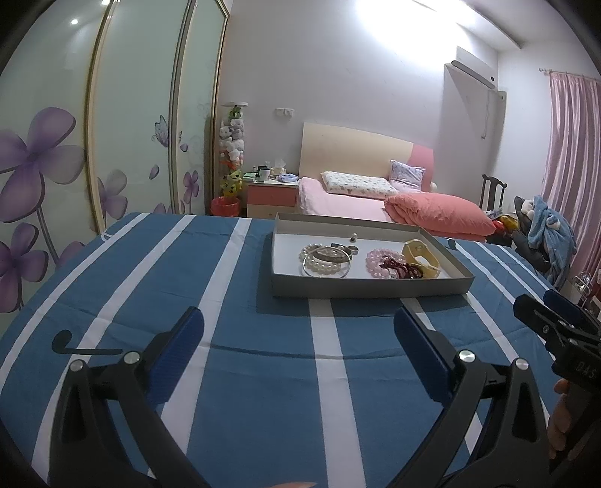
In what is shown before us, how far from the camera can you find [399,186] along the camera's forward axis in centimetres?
207.6

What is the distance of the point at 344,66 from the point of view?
5.821 feet

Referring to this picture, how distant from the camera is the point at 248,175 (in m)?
2.024

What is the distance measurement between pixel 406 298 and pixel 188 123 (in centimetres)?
178.8

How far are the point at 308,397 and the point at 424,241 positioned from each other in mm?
417

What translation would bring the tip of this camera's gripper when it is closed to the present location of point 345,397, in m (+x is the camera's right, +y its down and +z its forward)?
(0.040, 0.099, 0.037)

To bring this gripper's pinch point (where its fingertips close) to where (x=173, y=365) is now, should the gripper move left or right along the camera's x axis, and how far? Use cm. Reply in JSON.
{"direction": "left", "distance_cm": 4.9}

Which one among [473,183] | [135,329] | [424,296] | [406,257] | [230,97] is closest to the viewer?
[135,329]

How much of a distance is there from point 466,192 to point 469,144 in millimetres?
653

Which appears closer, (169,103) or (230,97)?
(169,103)

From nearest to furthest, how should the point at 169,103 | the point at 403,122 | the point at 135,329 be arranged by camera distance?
the point at 135,329 < the point at 169,103 < the point at 403,122

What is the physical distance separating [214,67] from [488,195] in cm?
329.4

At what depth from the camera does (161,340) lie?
73mm

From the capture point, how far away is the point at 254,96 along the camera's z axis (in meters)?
1.885

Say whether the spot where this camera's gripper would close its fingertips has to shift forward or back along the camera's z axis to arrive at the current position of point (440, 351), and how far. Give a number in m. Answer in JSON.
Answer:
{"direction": "back", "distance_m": 0.063}

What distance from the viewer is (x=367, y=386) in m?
0.178

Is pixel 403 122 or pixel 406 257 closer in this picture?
pixel 406 257

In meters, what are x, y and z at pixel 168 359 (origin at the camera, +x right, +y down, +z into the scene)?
(-0.049, 0.043, 0.068)

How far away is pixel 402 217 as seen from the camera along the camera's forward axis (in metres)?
1.456

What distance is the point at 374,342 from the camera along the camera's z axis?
22.8cm

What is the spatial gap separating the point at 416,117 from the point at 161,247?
8.739 feet

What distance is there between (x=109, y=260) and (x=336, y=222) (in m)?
0.436

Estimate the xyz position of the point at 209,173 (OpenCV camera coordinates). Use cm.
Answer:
(-90.3, -70.6, 209.7)

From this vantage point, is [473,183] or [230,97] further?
[473,183]

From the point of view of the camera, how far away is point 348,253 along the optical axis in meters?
0.388

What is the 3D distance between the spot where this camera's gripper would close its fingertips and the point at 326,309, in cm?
15.1

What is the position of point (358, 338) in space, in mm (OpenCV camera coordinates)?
(63, 103, 233)
